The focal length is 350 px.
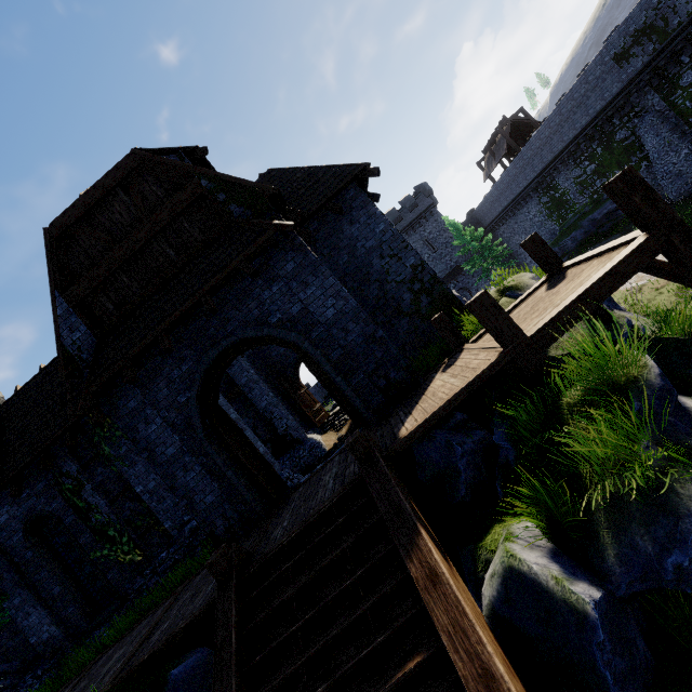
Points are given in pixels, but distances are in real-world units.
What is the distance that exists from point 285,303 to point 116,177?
209 inches

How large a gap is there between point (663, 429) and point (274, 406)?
1481cm

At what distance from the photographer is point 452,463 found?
542cm

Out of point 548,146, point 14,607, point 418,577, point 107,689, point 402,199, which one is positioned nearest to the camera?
point 418,577

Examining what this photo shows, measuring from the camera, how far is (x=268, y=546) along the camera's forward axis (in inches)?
236

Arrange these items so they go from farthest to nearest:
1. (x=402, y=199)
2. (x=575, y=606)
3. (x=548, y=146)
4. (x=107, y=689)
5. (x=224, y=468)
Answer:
1. (x=402, y=199)
2. (x=548, y=146)
3. (x=224, y=468)
4. (x=107, y=689)
5. (x=575, y=606)

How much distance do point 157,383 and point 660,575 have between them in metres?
9.24

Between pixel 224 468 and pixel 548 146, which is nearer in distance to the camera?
pixel 224 468

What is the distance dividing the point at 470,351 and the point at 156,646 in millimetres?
7725

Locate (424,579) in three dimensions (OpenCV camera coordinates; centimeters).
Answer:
(85, 252, 375)

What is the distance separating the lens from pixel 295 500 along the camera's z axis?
7547mm

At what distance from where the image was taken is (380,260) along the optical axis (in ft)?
37.1

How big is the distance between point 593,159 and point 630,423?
31824 mm

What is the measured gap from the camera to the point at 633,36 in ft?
62.6

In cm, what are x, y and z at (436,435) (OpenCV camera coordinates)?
(153, 151, 585)

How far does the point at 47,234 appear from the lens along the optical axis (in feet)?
28.3

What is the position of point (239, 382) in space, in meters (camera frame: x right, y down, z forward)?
(-5.15, 1.75, 16.72)

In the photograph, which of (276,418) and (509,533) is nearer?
(509,533)

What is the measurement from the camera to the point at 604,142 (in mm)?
25000

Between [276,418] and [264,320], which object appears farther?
[276,418]

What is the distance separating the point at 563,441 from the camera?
3.88 m

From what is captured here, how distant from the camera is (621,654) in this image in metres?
2.85

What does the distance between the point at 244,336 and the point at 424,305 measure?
232 inches
